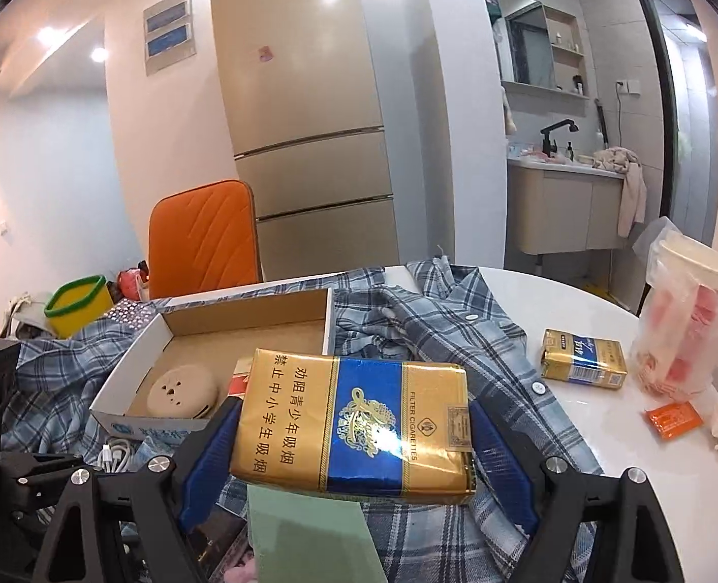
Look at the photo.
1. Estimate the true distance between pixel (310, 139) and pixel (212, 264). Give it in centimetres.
Just about 62 centimetres.
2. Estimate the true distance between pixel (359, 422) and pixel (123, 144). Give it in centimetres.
Just about 203 centimetres.
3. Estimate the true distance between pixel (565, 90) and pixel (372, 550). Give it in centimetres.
Just about 209 centimetres.
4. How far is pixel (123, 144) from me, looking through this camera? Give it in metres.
Pixel (123, 144) sits about 1.28 metres away.
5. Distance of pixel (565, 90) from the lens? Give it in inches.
Looks like 48 inches.
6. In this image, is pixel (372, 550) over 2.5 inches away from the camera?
Yes.
